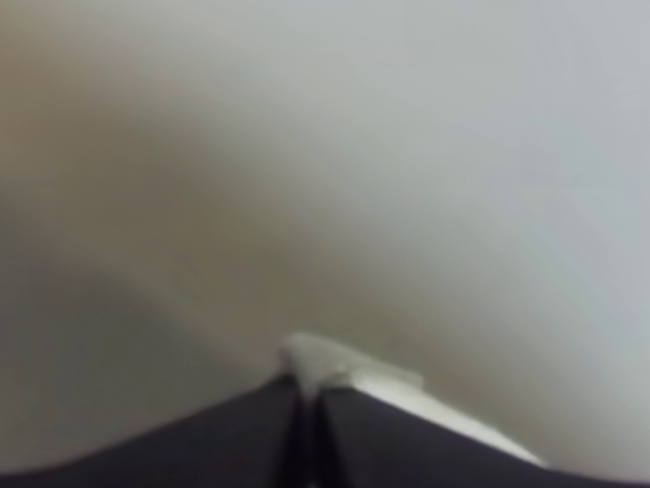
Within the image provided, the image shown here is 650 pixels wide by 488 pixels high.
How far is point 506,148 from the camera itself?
0.154 m

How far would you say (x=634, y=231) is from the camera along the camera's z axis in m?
0.164

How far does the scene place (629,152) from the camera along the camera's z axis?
155 mm

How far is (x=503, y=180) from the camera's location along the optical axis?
0.157 m

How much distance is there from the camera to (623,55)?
0.475 feet
